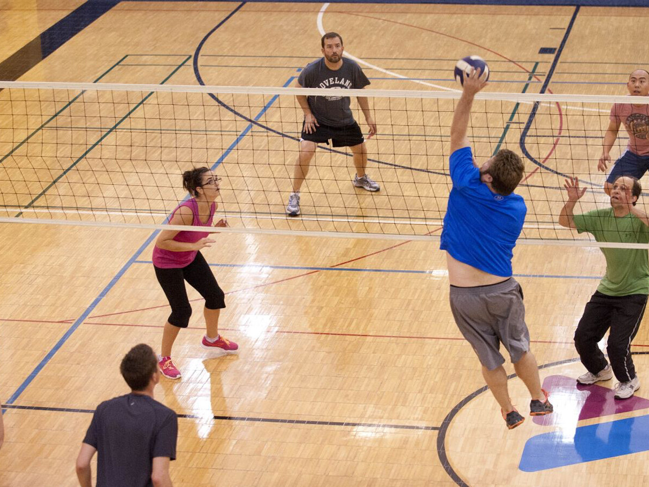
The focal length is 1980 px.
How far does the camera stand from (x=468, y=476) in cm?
1311

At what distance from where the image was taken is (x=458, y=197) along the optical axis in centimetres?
1149

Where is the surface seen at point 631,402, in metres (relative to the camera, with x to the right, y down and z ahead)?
(2.23, 1.15, 14.36)

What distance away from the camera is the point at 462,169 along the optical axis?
11.4m

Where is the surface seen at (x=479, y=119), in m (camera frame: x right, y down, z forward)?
(1.97, -1.56, 25.07)

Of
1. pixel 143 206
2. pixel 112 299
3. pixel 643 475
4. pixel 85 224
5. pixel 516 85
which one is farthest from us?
pixel 516 85

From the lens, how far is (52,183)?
23001mm

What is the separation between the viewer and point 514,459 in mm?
13384

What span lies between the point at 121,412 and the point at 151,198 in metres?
12.2

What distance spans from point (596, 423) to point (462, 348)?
2.31m

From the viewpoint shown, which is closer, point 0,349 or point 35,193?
point 0,349

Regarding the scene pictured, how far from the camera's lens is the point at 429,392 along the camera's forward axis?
14.9m

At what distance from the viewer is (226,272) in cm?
1885

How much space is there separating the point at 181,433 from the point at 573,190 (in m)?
3.55

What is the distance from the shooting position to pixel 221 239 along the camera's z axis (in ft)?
66.1

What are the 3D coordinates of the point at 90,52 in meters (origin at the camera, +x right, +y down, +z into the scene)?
(-3.72, -3.03, 31.47)

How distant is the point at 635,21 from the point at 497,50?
10.1 ft

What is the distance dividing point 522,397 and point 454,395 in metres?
0.55

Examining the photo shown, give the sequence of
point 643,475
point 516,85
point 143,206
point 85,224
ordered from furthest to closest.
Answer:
1. point 516,85
2. point 143,206
3. point 85,224
4. point 643,475

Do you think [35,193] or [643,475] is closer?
[643,475]

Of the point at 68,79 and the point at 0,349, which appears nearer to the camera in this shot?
the point at 0,349

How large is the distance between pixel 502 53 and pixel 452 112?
4661 millimetres

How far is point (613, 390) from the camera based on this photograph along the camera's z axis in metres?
14.7
